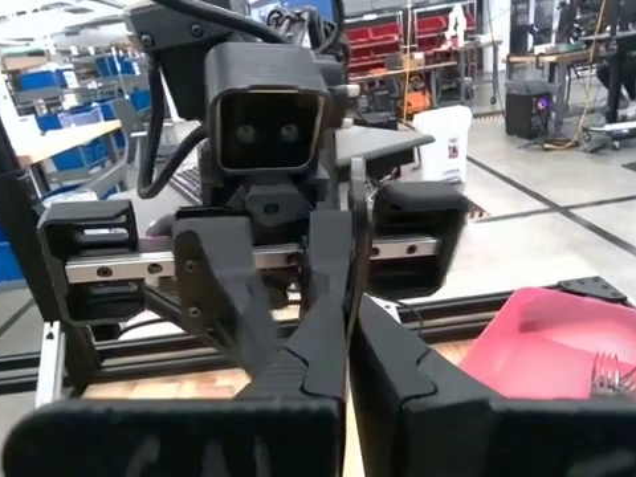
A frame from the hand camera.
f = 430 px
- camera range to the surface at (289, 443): 35 mm.
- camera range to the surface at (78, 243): 173 mm.
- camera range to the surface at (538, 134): 4585 mm.
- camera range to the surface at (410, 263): 221 mm.
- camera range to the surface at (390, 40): 5468 mm.
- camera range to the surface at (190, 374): 584 mm.
